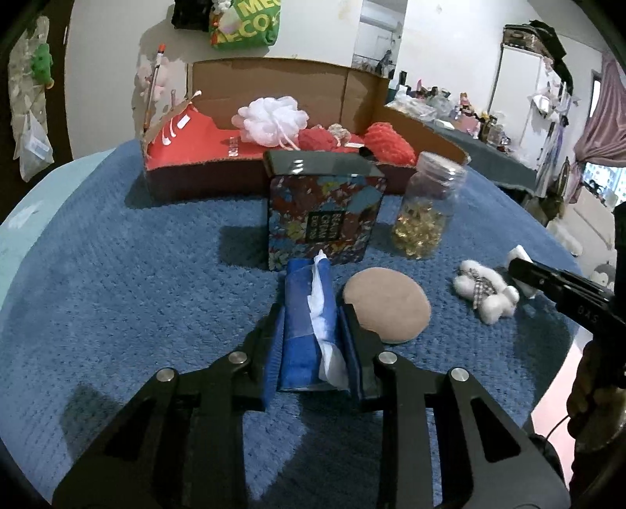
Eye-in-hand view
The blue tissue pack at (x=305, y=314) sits 11 cm from the camera.
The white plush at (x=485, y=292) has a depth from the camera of 14 cm.
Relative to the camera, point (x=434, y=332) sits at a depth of 13 cm.
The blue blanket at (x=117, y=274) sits 12 cm from the camera.
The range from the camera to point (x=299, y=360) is 10 cm.
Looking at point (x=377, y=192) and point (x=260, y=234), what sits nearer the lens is point (x=377, y=192).
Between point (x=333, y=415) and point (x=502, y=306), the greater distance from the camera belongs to point (x=502, y=306).
